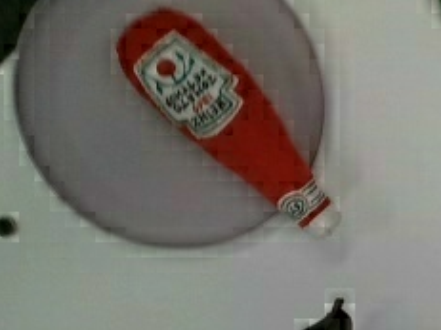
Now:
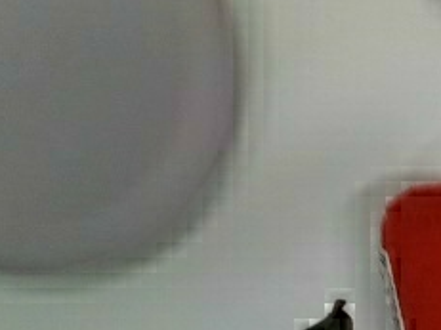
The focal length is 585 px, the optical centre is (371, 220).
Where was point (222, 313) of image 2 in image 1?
[221, 328]
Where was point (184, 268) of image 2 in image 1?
[193, 301]
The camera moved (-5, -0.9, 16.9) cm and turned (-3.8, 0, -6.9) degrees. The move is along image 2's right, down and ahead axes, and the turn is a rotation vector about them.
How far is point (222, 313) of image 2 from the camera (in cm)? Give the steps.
In image 1: (221, 328)
Lens distortion: small
With the camera's turn undone = (221, 328) rotated by (3.8, 0, 6.9) degrees = (213, 270)
Shift in y = 270 − 313 = -43 px
Pixels from centre = 270 − 220 = 50 px
Depth = (focal length × move down − pixels from centre × move ahead) / shift = (585 × (-0.9) − 50 × 16.9) / (-43) = (-526.5 − 845) / (-43) = -1371.5 / (-43) = 31.9 cm
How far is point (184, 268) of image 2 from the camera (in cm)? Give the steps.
In image 1: (193, 301)
Lens distortion: small
With the camera's turn undone = (193, 301) rotated by (3.8, 0, 6.9) degrees = (188, 240)
Shift in y = 240 − 268 = -28 px
Pixels from centre = 240 − 220 = 20 px
Depth = (focal length × move down − pixels from centre × move ahead) / shift = (585 × (-0.9) − 20 × 16.9) / (-28) = (-526.5 − 338) / (-28) = -864.5 / (-28) = 30.9 cm
